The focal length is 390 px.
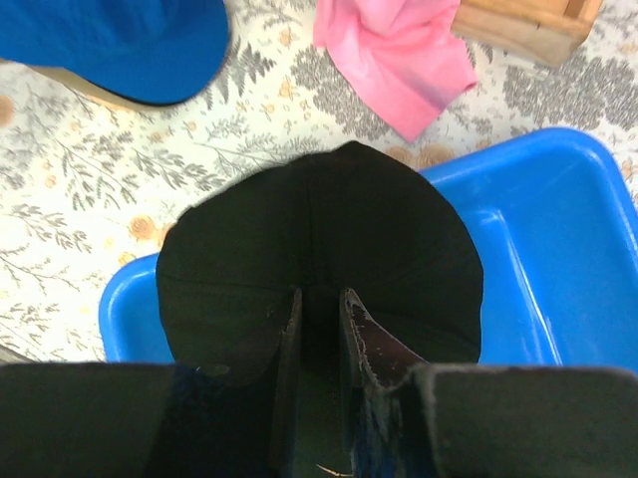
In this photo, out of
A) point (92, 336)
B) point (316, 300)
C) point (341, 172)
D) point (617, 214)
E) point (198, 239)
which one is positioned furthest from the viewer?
point (92, 336)

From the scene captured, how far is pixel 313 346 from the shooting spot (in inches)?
5.47

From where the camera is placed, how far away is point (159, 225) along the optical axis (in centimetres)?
42.2

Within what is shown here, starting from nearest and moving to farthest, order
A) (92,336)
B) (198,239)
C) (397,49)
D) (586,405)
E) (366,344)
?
(586,405)
(366,344)
(198,239)
(397,49)
(92,336)

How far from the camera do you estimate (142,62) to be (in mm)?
336

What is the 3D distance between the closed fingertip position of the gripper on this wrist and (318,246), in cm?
2.3

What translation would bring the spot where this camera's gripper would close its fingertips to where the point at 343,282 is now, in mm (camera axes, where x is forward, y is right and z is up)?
(11, 9, 3)

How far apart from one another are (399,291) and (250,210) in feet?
0.244

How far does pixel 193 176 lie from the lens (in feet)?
1.389

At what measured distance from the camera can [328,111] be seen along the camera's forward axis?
1.375ft

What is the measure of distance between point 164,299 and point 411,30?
334mm

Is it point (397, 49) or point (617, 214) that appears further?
point (397, 49)

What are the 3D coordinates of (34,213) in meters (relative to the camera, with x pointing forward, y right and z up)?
(0.432, -0.323, 0.034)

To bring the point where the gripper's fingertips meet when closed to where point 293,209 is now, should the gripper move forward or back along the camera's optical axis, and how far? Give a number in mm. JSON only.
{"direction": "forward", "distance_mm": 23}

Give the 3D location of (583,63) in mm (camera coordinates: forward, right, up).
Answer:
(405, 274, 190)

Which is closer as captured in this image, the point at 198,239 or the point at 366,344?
the point at 366,344

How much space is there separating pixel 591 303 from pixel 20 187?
1.923 feet

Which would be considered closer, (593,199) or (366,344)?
(366,344)

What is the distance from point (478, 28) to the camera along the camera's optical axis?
15.45 inches

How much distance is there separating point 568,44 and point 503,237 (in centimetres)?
19.2

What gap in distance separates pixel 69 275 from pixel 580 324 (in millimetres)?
513

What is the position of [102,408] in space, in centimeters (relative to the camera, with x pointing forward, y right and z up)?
(3.1, -1.8, -1.3)

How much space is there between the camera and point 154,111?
43.1cm

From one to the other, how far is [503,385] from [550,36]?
44.1 cm

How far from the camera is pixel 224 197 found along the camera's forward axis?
178mm

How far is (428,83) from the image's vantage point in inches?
14.62

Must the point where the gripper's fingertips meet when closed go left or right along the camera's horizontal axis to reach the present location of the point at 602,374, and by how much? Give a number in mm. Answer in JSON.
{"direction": "right", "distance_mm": 24}
